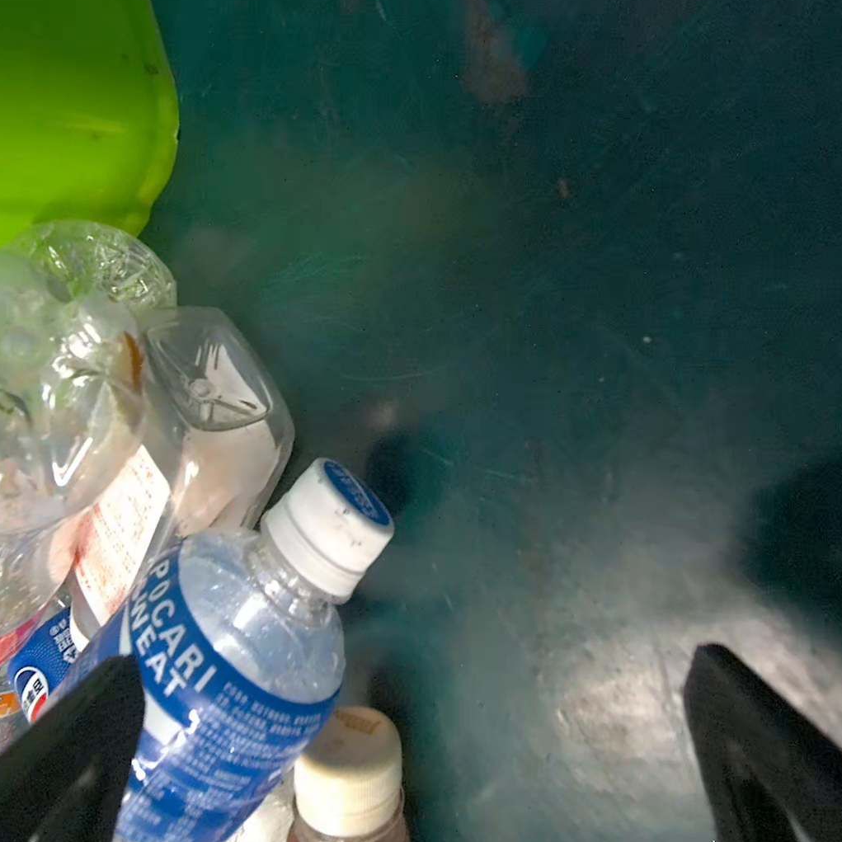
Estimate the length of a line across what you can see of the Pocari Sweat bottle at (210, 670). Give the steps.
True span ≈ 5.6 cm
Edges: (126, 603), (305, 747)
Span in the image = √((305 − 126)² + (747 − 603)²) = 230 px
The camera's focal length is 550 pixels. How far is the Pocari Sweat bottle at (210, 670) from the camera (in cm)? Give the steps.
Distance from the camera = focal length × true span / span in the image = 550 × 5.6 / 230 = 13.4 cm
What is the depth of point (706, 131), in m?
0.100
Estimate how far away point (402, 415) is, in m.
0.157
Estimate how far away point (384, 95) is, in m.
0.146
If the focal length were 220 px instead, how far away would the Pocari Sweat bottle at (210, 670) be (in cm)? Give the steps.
Distance from the camera = focal length × true span / span in the image = 220 × 5.6 / 230 = 5.4 cm
